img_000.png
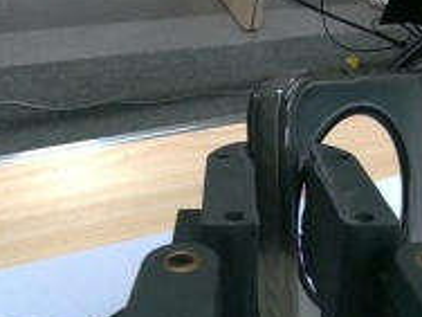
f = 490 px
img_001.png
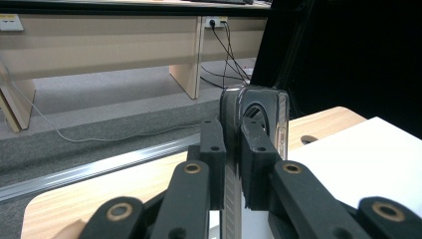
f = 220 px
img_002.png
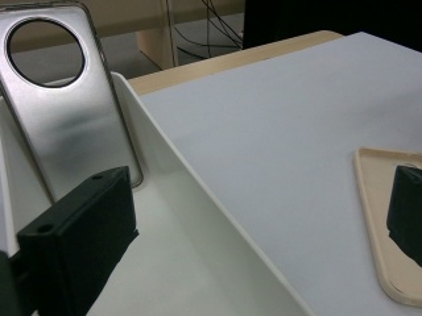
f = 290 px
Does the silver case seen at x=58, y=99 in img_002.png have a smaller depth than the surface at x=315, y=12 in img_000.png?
Yes

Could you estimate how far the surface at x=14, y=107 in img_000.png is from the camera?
4.5 ft

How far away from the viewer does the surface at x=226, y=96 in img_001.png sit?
0.4 ft

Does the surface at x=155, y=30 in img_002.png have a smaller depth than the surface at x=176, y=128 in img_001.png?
No

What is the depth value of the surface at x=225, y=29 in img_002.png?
6.5 ft

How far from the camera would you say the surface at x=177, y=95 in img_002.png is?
1.4 ft

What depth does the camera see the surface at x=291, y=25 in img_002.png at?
4.6 ft

